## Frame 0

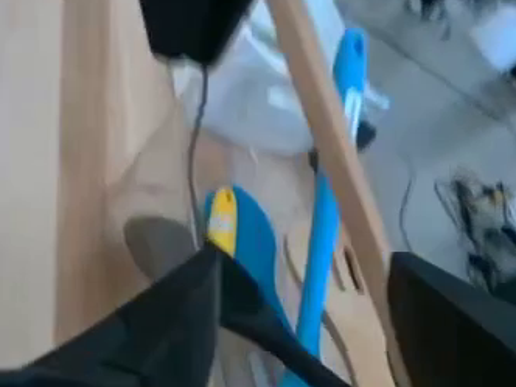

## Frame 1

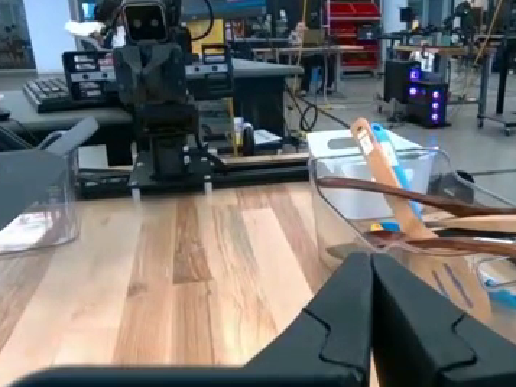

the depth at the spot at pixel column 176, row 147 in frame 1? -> Estimated at 74.8 cm.
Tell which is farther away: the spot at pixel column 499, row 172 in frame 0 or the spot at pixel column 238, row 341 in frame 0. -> The more distant is the spot at pixel column 499, row 172 in frame 0.
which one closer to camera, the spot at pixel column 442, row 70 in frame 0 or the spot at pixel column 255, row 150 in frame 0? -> Looks like the spot at pixel column 255, row 150 in frame 0.
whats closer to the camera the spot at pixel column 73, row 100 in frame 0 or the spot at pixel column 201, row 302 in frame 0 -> The spot at pixel column 201, row 302 in frame 0, it seems.
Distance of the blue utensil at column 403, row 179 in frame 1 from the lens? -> 48.1 cm.
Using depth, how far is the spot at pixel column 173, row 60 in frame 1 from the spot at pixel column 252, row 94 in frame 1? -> My estimate is 66.6 cm.
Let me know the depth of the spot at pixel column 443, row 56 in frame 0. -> The camera is 478.2 cm from the spot at pixel column 443, row 56 in frame 0.
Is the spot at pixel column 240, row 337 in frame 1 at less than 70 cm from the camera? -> Yes
